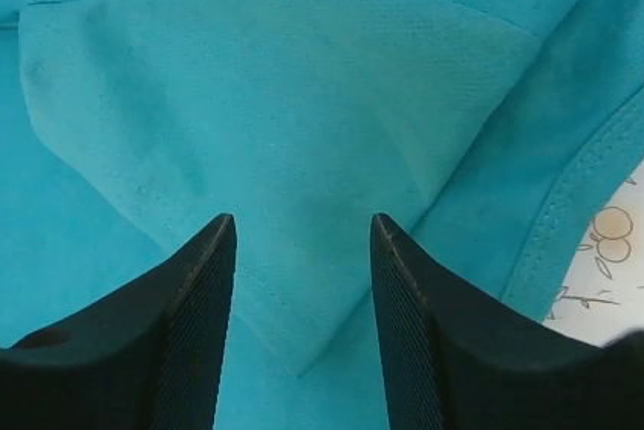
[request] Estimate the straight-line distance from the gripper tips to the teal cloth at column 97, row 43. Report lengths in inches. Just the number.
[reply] 4.3
